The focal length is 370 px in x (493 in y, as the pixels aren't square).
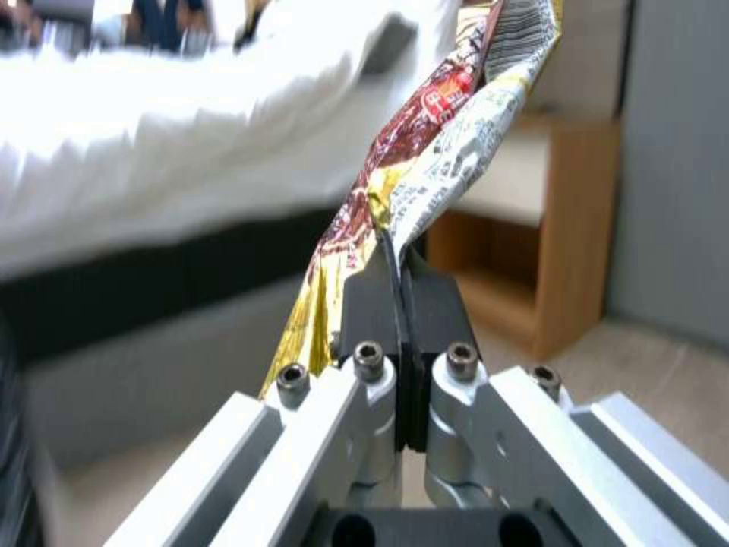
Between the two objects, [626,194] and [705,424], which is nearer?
[705,424]

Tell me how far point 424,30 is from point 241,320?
2.357 feet

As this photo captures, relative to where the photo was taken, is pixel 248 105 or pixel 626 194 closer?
pixel 248 105

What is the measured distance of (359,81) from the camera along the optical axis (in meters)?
0.800

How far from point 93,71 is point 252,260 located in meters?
0.336

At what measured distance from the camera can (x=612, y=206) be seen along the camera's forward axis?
0.819 m

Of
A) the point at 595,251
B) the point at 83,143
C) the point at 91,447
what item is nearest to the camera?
the point at 83,143

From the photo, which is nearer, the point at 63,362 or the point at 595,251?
the point at 63,362

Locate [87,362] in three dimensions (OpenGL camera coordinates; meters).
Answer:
(-0.464, -0.112, -0.615)

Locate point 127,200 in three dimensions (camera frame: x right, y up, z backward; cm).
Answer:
(-36.6, 8.6, -56.8)

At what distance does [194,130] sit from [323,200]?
0.280 m

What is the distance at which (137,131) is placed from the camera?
543 millimetres

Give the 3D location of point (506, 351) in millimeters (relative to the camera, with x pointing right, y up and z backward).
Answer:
(320, -131, -830)

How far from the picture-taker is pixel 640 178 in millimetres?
873

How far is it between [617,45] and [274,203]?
0.829 meters

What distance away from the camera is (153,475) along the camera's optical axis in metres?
0.616

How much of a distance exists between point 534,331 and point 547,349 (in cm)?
3.7

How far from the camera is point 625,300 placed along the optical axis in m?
0.953

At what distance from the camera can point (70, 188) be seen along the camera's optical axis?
1.701 feet

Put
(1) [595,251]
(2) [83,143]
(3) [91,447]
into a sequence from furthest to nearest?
(1) [595,251], (3) [91,447], (2) [83,143]

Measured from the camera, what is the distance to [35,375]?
23.17 inches

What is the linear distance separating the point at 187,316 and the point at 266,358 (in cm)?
16.4

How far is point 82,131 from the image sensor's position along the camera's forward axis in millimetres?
511
